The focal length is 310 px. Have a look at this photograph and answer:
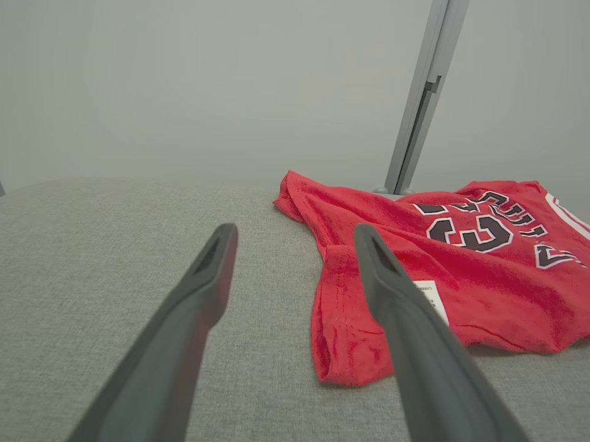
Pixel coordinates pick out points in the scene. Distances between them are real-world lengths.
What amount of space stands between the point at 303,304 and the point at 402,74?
1.851ft

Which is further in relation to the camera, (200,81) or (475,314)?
(200,81)

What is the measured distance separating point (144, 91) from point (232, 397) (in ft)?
2.178

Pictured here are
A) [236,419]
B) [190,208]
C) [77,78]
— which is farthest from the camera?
[77,78]

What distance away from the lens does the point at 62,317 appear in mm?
219

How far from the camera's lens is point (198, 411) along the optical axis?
17.3 cm

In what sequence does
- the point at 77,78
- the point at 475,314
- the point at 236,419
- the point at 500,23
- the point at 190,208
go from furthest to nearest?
1. the point at 77,78
2. the point at 500,23
3. the point at 190,208
4. the point at 475,314
5. the point at 236,419

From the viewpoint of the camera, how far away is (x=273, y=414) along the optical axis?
0.573ft

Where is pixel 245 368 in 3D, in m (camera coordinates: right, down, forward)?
(-0.031, 0.093, 0.195)

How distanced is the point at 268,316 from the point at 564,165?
2.797ft

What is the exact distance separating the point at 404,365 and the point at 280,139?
0.666 m

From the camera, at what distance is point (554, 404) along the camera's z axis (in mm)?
188

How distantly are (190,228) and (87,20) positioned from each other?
55.2 centimetres

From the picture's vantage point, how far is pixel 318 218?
32.7 centimetres

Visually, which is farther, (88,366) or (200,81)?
(200,81)

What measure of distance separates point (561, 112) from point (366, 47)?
1.542ft

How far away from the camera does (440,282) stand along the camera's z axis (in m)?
0.266

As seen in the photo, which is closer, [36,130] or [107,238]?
[107,238]

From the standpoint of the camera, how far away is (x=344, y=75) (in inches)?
24.18

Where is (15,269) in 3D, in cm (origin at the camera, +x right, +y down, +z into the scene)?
(-23.8, 4.1, 25.9)

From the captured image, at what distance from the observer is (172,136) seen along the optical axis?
696 mm

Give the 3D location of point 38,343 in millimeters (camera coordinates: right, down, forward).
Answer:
(-169, 81, 202)

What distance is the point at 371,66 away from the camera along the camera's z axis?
0.604m
